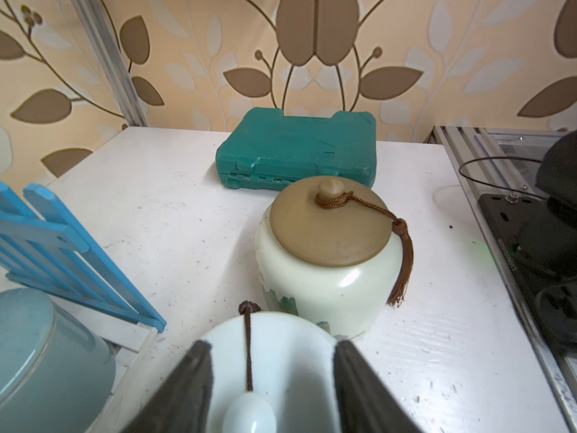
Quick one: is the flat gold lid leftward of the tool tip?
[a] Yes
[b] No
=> [b]
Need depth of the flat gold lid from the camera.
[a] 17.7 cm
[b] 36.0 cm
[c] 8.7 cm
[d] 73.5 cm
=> [a]
